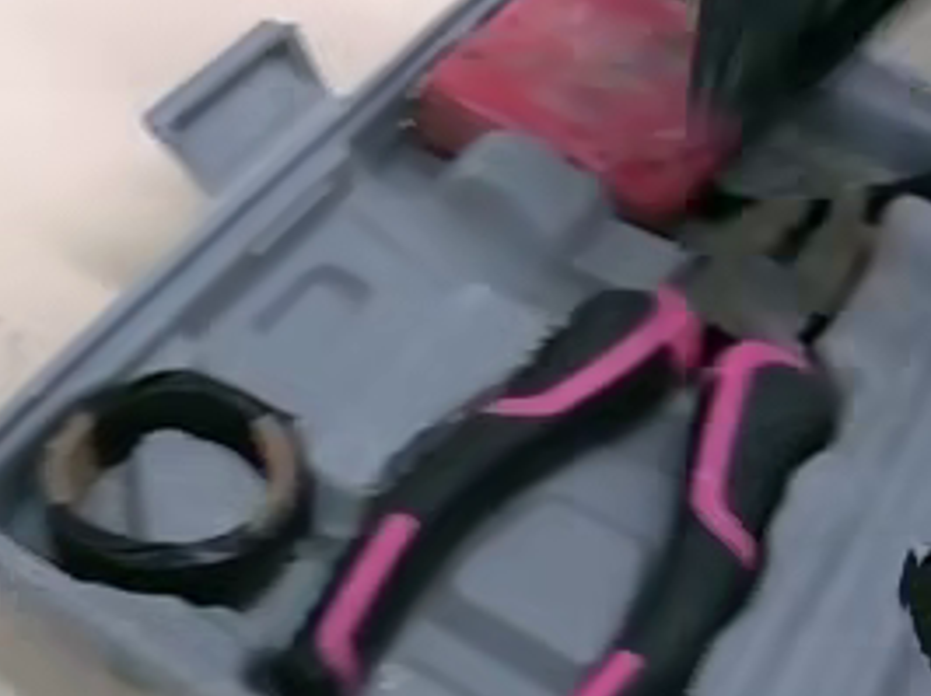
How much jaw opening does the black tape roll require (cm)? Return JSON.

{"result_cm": 4.2}

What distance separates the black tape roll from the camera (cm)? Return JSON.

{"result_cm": 20.5}

